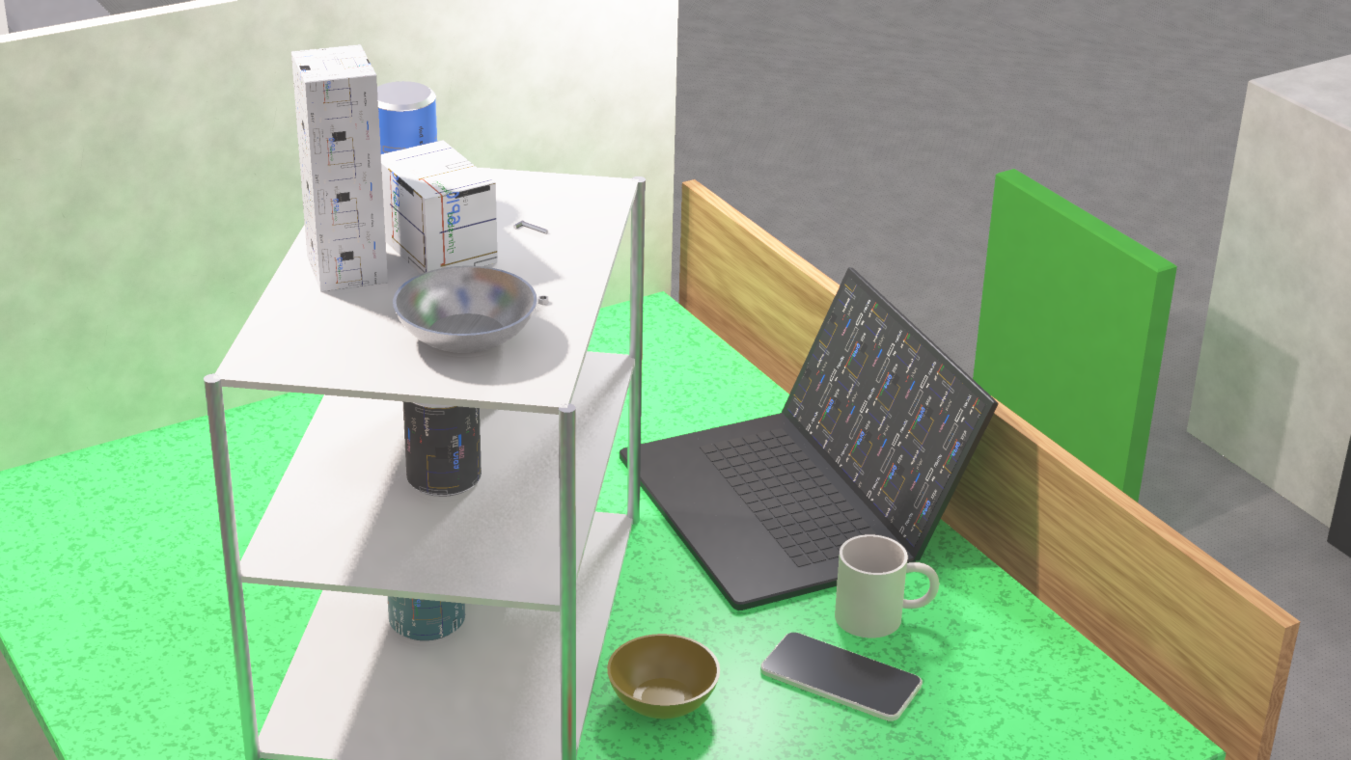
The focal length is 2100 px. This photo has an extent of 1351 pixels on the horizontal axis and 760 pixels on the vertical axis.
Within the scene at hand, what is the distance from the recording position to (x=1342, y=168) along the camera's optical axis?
382.3 centimetres

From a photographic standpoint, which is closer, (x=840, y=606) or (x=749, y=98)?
(x=840, y=606)

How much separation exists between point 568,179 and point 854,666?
0.588 meters

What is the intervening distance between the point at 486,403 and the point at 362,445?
363 mm

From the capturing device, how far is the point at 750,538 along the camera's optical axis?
2.375 metres

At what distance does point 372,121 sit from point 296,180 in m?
0.631

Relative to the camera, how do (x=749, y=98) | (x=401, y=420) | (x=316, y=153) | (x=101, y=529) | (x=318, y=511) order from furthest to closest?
1. (x=749, y=98)
2. (x=101, y=529)
3. (x=401, y=420)
4. (x=318, y=511)
5. (x=316, y=153)

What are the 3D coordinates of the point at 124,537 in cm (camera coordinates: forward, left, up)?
(237.0, 62.1, -17.8)

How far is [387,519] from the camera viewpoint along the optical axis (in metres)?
2.029

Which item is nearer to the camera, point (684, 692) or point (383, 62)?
point (684, 692)

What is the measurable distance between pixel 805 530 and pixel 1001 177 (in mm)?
1733

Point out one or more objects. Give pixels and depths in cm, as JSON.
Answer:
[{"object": "laptop", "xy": [824, 457], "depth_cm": 251.9}, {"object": "box", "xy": [438, 208], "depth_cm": 196.4}]

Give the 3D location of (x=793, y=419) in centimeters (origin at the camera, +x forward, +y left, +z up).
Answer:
(258.4, -14.5, -4.8)

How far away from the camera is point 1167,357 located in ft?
15.236

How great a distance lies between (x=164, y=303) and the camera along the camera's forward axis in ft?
8.171

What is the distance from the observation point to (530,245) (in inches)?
81.25

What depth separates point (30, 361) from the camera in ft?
7.982

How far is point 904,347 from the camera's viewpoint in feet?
7.952
